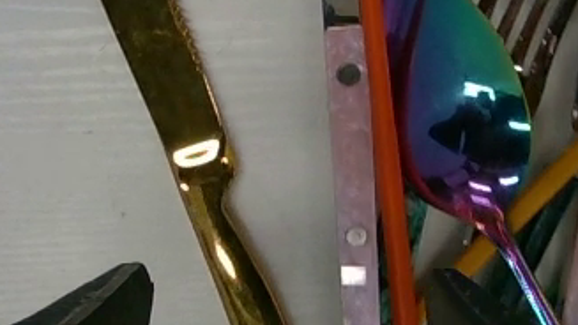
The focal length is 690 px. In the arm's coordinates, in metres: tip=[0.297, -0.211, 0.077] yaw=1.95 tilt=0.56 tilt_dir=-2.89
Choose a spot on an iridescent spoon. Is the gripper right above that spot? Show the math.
Iridescent spoon: at (458, 105)
Where the gripper would land: (278, 194)
Offset right in the picture: about 0.046 m
Offset up in the picture: about 0.031 m
Picture right, in the arm's axes = (cos(yaw), sin(yaw)) = (cos(1.95), sin(1.95)) = (-0.370, 0.929)
Picture up, in the arm's axes = (-sin(yaw), cos(yaw)) = (-0.929, -0.370)
Move = offset right * picture right + offset up * picture up = 0.046 * (-0.370, 0.929) + 0.031 * (-0.929, -0.370) = (-0.046, 0.031) m
New position = tip + move = (0.297, -0.211) + (-0.046, 0.031) = (0.251, -0.180) m
Distance to move = sqrt((-0.046)^2 + 0.031^2) = 0.055 m
Lined up (within 0.02 m)? 0.055 >= 0.02, so no
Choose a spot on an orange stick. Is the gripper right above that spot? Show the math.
Orange stick: at (377, 120)
Where the gripper would land: (278, 194)
Offset right in the picture: about 0.026 m
Offset up in the picture: about 0.025 m
Picture right, in the arm's axes = (cos(yaw), sin(yaw)) = (cos(1.95), sin(1.95)) = (-0.370, 0.929)
Picture up, in the arm's axes = (-sin(yaw), cos(yaw)) = (-0.929, -0.370)
Move = offset right * picture right + offset up * picture up = 0.026 * (-0.370, 0.929) + 0.025 * (-0.929, -0.370) = (-0.033, 0.015) m
New position = tip + move = (0.297, -0.211) + (-0.033, 0.015) = (0.264, -0.196) m
Distance to move = sqrt((-0.033)^2 + 0.015^2) = 0.036 m
Lined up (within 0.02 m)? 0.036 >= 0.02, so no
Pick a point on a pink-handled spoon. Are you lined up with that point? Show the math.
Pink-handled spoon: at (354, 165)
Where the gripper would land: (278, 194)
Offset right in the picture: about 0.021 m
Offset up in the picture: about 0.012 m
Picture right, in the arm's axes = (cos(yaw), sin(yaw)) = (cos(1.95), sin(1.95)) = (-0.370, 0.929)
Picture up, in the arm's axes = (-sin(yaw), cos(yaw)) = (-0.929, -0.370)
Move = offset right * picture right + offset up * picture up = 0.021 * (-0.370, 0.929) + 0.012 * (-0.929, -0.370) = (-0.019, 0.015) m
New position = tip + move = (0.297, -0.211) + (-0.019, 0.015) = (0.278, -0.196) m
Distance to move = sqrt((-0.019)^2 + 0.015^2) = 0.024 m
Lined up (within 0.02 m)? 0.024 >= 0.02, so no
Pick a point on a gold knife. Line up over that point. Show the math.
Gold knife: at (174, 110)
Where the gripper would land: (278, 194)
Offset right in the picture: about -0.028 m
Offset up in the picture: about 0.026 m
Picture right, in the arm's axes = (cos(yaw), sin(yaw)) = (cos(1.95), sin(1.95)) = (-0.370, 0.929)
Picture up, in the arm's axes = (-sin(yaw), cos(yaw)) = (-0.929, -0.370)
Move = offset right * picture right + offset up * picture up = -0.028 * (-0.370, 0.929) + 0.026 * (-0.929, -0.370) = (-0.014, -0.036) m
New position = tip + move = (0.297, -0.211) + (-0.014, -0.036) = (0.283, -0.247) m
Distance to move = sqrt((-0.014)^2 + (-0.036)^2) = 0.039 m
Already lined up (within 0.02 m)? 0.039 >= 0.02, so no
